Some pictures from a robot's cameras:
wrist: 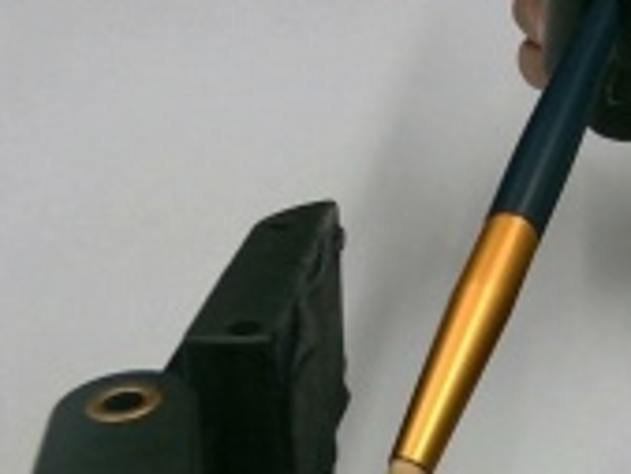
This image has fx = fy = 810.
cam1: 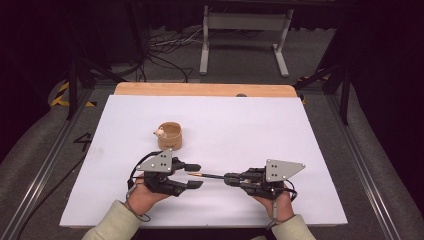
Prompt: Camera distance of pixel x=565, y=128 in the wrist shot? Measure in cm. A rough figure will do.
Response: 13

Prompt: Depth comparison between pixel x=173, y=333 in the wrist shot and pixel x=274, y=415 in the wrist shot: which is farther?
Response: pixel x=173, y=333 in the wrist shot

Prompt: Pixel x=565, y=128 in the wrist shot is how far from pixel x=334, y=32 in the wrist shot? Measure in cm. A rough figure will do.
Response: 36

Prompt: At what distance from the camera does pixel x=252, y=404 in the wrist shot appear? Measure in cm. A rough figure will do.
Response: 8

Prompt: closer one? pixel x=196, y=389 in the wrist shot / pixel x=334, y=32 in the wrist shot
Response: pixel x=196, y=389 in the wrist shot

